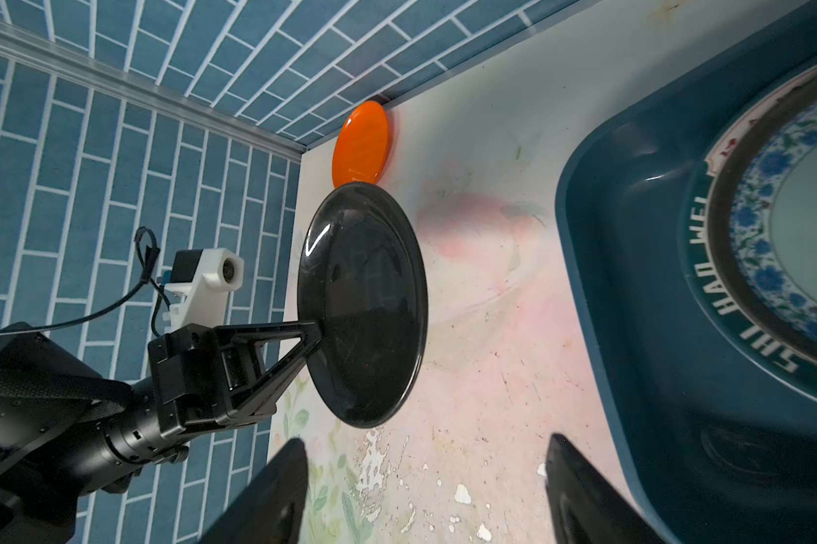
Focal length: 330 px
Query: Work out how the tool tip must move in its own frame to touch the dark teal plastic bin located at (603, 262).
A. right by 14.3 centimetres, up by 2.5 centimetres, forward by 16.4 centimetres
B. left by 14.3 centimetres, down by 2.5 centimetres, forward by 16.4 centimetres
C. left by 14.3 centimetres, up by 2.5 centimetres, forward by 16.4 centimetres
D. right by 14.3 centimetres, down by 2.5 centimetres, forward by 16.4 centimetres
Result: D. right by 14.3 centimetres, down by 2.5 centimetres, forward by 16.4 centimetres
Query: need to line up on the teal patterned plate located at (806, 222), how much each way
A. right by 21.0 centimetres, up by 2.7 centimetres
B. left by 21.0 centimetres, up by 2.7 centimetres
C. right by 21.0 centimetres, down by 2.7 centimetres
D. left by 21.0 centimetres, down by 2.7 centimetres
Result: A. right by 21.0 centimetres, up by 2.7 centimetres
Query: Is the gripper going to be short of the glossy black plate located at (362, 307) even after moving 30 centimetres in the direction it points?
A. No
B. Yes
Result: A. No
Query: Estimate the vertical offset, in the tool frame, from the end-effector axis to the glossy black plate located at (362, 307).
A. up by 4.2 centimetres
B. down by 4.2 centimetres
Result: B. down by 4.2 centimetres
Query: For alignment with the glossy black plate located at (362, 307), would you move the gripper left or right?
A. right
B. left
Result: B. left
